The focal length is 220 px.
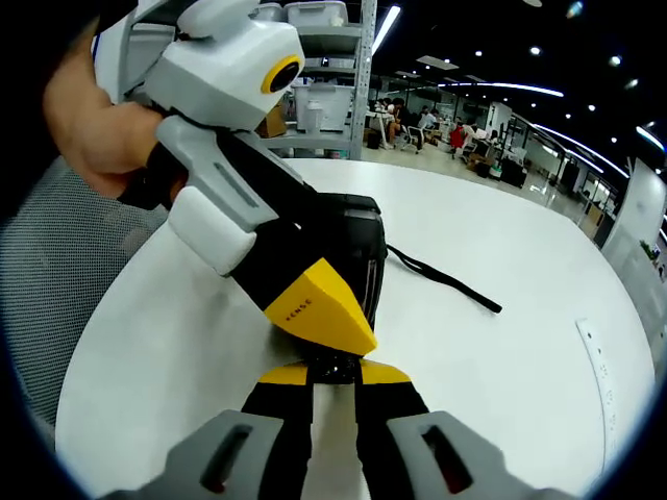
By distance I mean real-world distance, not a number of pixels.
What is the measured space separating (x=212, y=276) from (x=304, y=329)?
0.144 metres

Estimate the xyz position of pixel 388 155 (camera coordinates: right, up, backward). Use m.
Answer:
(0.866, 1.827, -3.579)

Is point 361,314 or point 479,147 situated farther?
point 479,147

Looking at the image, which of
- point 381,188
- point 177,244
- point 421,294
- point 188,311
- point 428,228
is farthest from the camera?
point 381,188

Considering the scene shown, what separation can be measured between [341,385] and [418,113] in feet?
19.637

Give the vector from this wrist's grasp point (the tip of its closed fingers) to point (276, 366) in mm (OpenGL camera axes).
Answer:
(-45, -9, -3)

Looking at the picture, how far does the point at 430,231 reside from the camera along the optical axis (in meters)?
0.268

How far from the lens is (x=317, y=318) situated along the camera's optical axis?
85 mm

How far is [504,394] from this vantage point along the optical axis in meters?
0.108

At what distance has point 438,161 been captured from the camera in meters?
3.740

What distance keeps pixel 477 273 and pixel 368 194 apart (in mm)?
206

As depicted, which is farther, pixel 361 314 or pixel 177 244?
pixel 177 244

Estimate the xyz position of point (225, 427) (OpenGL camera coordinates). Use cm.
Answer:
(-3.6, -5.3, -4.7)

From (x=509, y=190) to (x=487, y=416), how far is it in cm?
459.6

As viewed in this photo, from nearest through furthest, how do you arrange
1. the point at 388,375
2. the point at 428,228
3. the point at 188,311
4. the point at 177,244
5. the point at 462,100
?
the point at 388,375 < the point at 188,311 < the point at 177,244 < the point at 428,228 < the point at 462,100

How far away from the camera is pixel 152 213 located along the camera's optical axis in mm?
244

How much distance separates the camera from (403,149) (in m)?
4.152

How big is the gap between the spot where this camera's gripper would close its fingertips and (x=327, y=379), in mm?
18

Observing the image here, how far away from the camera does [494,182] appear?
332.2 centimetres

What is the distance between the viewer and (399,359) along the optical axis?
0.452 feet

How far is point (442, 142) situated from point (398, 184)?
5.413m

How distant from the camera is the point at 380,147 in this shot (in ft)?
13.147

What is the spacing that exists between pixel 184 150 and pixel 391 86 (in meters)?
6.501

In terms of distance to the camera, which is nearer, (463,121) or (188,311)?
(188,311)

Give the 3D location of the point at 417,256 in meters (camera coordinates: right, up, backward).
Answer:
(0.083, 0.001, -0.227)

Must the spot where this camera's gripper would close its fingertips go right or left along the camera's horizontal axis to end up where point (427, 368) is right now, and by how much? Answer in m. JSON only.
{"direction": "right", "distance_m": 0.058}

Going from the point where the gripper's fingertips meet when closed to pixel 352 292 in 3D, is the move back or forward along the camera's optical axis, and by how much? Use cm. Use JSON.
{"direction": "back", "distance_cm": 2.1}
